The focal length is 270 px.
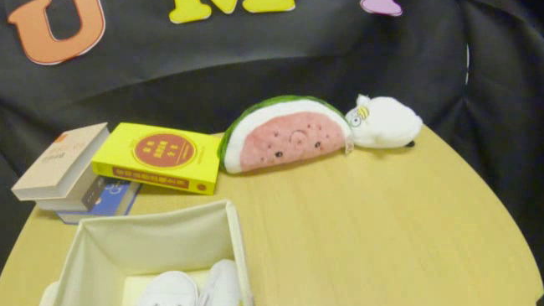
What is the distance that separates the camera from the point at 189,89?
0.752 m

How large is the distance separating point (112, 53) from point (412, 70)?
985 millimetres

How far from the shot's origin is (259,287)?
1.107ft

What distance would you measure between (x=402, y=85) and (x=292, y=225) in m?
0.766

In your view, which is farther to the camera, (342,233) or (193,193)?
(193,193)

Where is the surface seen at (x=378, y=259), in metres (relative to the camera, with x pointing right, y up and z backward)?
(0.180, -0.178, -0.375)

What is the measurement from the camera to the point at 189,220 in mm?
285

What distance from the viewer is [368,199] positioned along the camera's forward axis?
50.2 centimetres

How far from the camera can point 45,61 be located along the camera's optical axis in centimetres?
56.8

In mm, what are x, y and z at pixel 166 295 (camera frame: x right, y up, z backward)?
(-119, -192, -259)

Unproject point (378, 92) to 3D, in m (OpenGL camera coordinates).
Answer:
(0.383, 0.254, -0.879)

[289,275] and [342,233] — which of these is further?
[342,233]

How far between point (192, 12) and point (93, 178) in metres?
0.578

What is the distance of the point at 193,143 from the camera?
0.586m

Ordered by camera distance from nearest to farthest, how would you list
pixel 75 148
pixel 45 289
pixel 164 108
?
pixel 45 289
pixel 75 148
pixel 164 108

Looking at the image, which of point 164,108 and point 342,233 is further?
point 164,108

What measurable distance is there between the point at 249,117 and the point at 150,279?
389 millimetres

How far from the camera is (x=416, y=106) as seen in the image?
36.77 inches

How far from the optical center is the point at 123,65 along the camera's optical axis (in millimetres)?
665

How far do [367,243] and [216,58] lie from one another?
2.144ft

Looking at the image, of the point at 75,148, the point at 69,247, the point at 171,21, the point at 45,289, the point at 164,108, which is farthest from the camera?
the point at 164,108

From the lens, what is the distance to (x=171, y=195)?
518 millimetres

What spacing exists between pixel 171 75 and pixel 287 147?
0.430m
